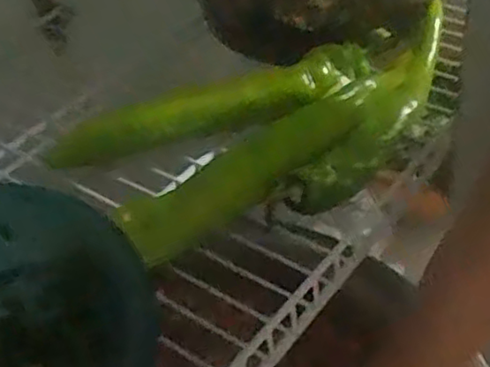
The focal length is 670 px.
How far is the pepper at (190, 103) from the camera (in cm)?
48.3
